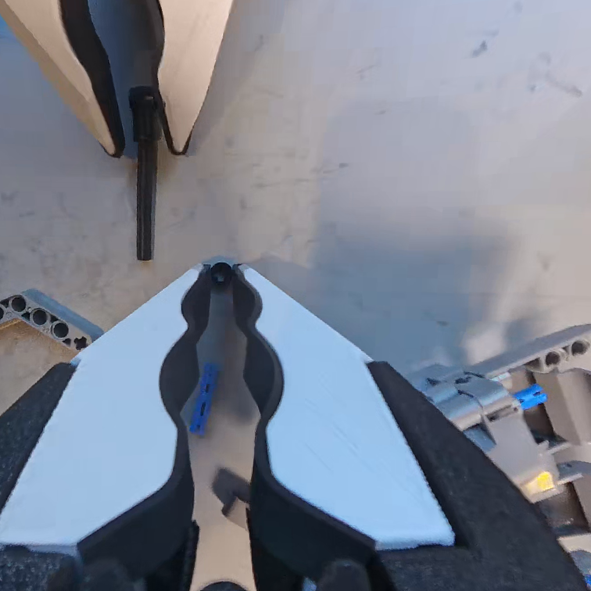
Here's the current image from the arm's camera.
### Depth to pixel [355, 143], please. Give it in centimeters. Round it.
The camera is 16 cm from pixel [355, 143].

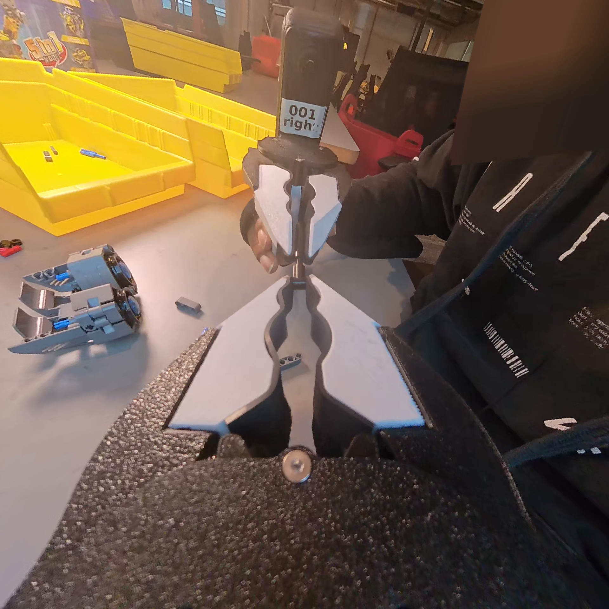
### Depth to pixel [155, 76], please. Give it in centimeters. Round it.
The camera is 78 cm from pixel [155, 76].

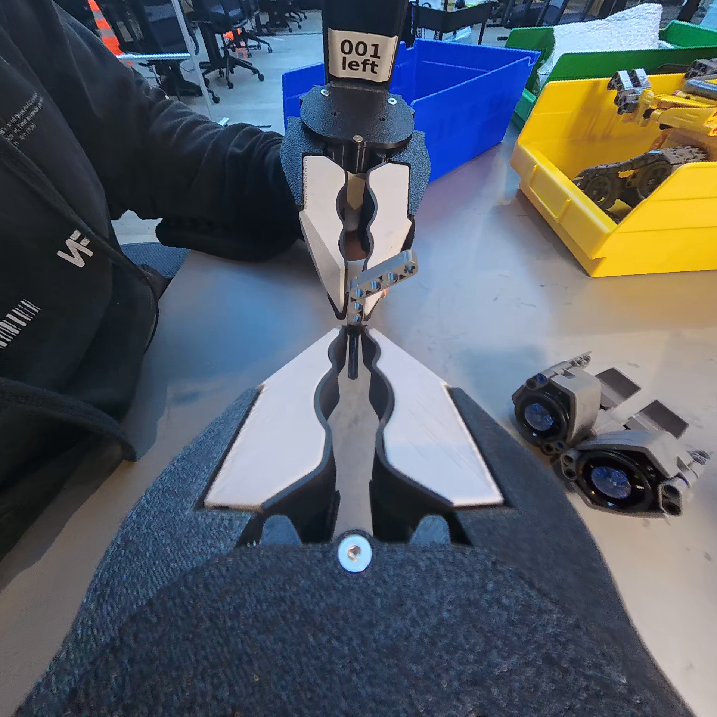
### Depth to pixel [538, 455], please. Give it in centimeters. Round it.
The camera is 19 cm from pixel [538, 455].

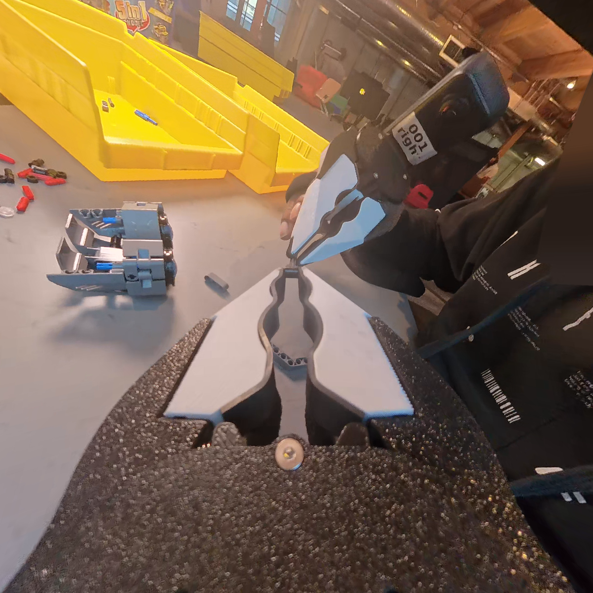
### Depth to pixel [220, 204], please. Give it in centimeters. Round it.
The camera is 35 cm from pixel [220, 204].

